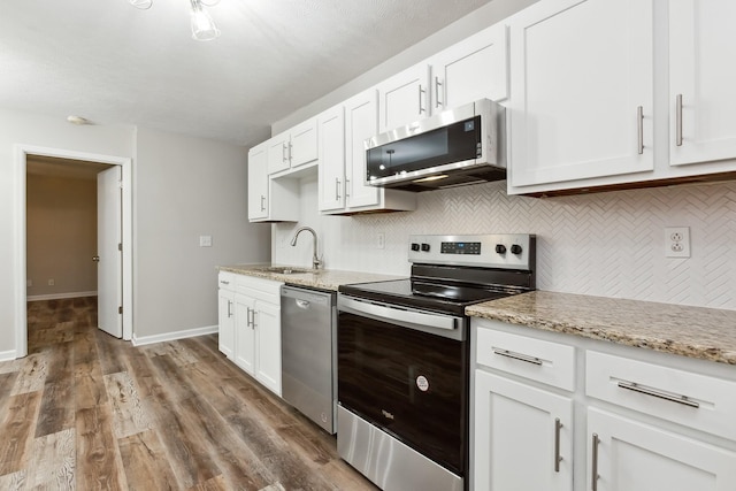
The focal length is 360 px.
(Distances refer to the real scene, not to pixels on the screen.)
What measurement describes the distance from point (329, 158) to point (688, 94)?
1927 millimetres

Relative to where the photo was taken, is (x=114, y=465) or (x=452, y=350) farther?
(x=114, y=465)

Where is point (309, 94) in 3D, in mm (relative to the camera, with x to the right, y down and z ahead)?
(-507, -1316, 3178)

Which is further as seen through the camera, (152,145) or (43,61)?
(152,145)

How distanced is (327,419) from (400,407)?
2.25ft

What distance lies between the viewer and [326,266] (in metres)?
3.20

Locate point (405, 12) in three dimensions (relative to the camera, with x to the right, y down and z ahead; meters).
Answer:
(0.21, -1.32, 2.05)

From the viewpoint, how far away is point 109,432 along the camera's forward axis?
84.7 inches

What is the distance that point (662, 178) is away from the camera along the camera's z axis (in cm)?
120

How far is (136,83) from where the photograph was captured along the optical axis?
2.90 meters

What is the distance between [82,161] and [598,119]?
15.4 ft

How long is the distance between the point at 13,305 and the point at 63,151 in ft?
5.15

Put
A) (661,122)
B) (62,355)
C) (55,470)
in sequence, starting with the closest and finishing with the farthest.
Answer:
(661,122) < (55,470) < (62,355)

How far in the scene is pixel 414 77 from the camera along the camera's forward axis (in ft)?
6.39

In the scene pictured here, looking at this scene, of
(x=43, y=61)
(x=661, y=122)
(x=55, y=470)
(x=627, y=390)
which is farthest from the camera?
(x=43, y=61)

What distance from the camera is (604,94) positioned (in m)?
1.29

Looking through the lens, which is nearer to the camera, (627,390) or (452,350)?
(627,390)

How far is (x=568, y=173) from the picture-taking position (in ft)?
4.56

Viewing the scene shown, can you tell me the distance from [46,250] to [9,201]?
14.2ft

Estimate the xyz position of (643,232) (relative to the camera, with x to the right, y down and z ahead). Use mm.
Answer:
(1112, -51, 1468)

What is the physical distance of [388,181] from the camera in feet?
6.44

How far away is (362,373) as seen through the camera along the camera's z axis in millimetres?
1771

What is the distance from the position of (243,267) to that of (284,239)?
595 mm
